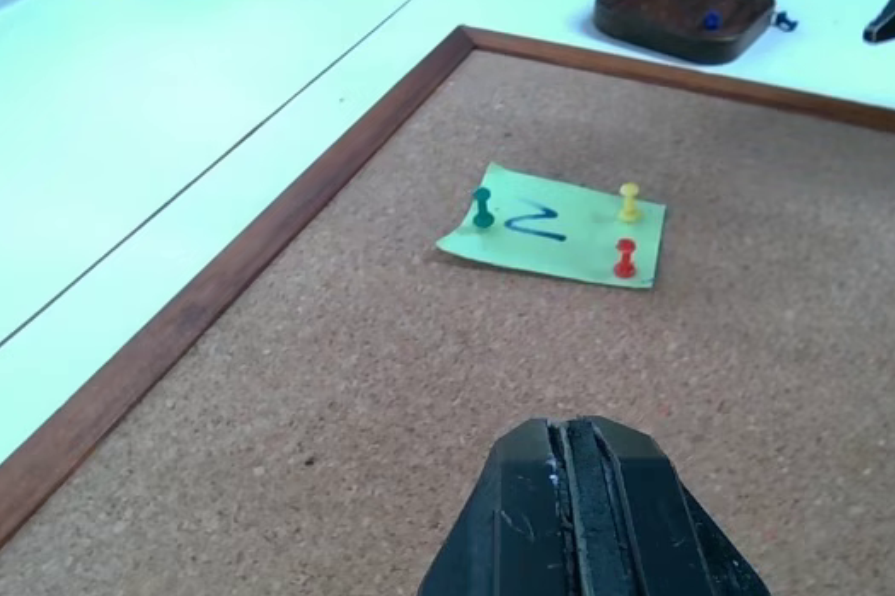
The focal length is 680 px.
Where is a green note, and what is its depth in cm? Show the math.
Location: (556, 229)
Edge pixels: (469, 208), (657, 253)
Span in pixels = √((657 - 469)² + (253 - 208)²) = 193 px
Actual span ≈ 7.0 cm
Depth = focal length · actual span / span in pixels = 680 · 7.0 / 193 = 24.7 cm
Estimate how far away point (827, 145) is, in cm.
28.9
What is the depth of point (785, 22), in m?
0.394
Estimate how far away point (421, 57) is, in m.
0.359
